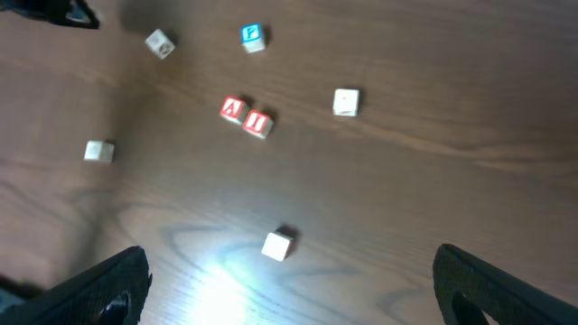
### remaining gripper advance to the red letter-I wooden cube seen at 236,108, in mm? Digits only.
364

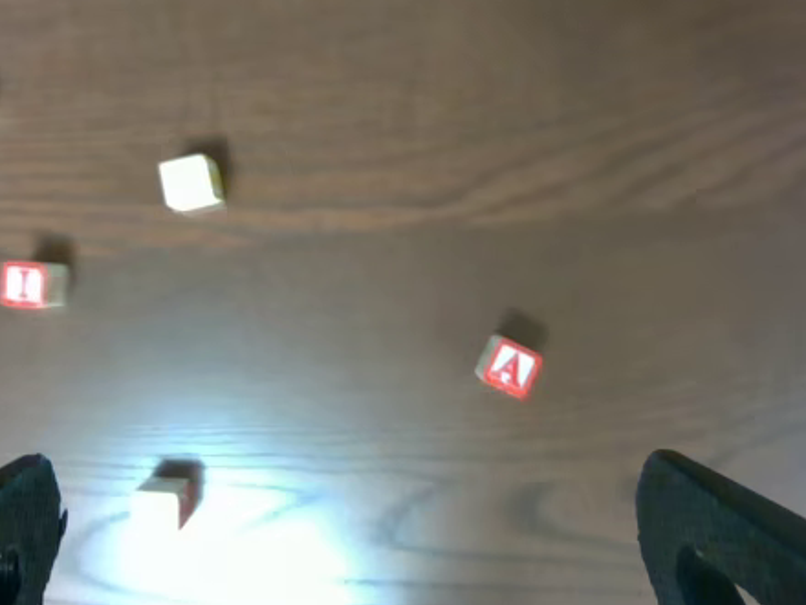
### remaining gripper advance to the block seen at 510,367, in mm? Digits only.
251

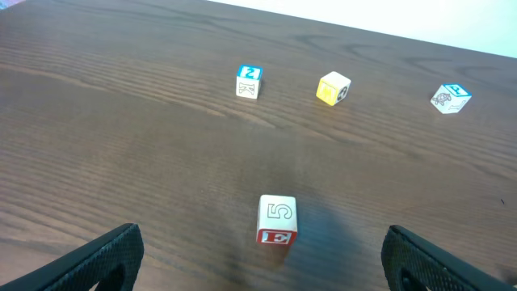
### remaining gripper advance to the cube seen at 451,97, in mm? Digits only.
276

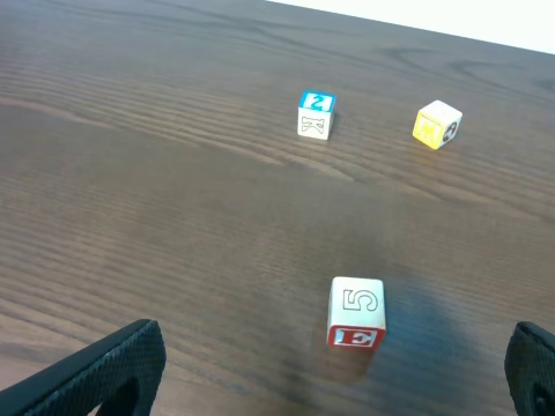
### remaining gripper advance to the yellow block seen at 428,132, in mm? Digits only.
276

